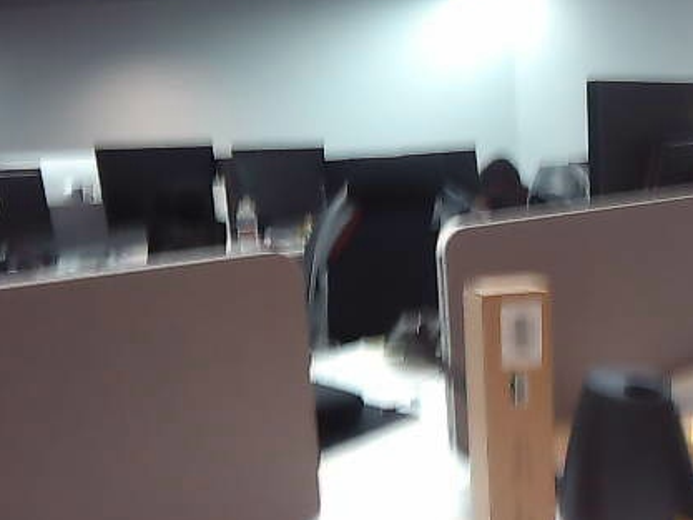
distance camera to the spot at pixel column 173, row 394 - 69.3 cm
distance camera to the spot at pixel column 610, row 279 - 101.1 cm
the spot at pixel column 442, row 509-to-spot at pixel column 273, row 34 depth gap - 401.0 cm
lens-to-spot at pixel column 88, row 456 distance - 65.5 cm
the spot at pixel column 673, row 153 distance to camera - 135.5 cm
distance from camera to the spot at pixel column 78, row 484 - 65.3 cm
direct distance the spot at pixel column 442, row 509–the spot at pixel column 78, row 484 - 41.4 cm
